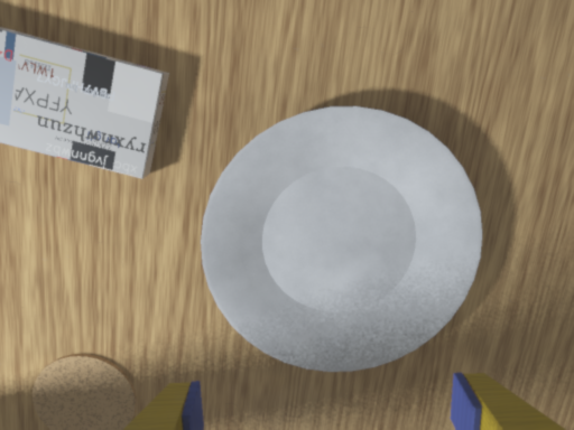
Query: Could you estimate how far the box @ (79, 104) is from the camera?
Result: 13.5 in.
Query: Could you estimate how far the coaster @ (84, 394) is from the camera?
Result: 16.9 in.
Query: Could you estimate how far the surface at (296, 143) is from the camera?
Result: 14.2 in.
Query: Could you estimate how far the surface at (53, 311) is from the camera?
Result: 16.1 in.
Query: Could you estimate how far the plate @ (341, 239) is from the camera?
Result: 15.4 in.
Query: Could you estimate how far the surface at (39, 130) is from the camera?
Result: 13.7 in.
